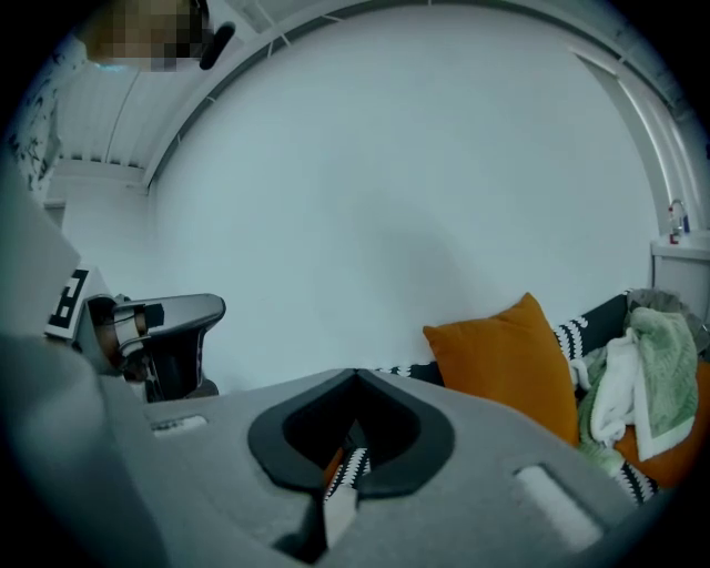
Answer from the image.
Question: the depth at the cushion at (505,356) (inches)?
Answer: Its depth is about 11.9 in.

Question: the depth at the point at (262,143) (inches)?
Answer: Its depth is about 22.7 in.

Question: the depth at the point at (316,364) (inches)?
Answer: Its depth is about 25.3 in.

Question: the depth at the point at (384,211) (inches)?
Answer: Its depth is about 19.4 in.

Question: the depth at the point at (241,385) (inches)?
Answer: Its depth is about 32.4 in.

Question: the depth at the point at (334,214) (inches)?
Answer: Its depth is about 21.2 in.

